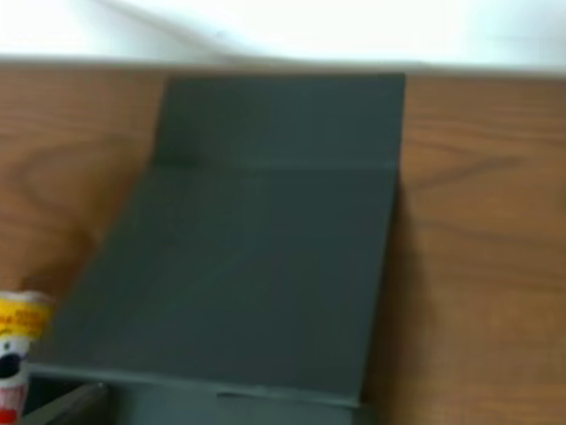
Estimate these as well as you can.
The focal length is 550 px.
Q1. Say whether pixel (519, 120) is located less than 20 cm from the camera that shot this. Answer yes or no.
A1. no

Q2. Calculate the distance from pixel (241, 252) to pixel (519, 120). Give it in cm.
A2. 22 cm

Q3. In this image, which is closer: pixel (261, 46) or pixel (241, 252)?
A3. pixel (241, 252)

